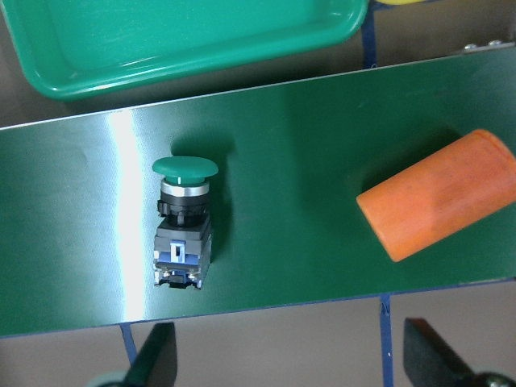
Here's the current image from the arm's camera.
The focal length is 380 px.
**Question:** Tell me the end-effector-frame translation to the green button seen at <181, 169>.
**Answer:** left by 2.2 inches; up by 2.6 inches; forward by 2.4 inches

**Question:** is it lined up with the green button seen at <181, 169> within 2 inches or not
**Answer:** nope

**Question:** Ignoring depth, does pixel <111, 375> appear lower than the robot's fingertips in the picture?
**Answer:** yep

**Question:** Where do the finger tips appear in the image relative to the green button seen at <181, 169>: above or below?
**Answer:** below

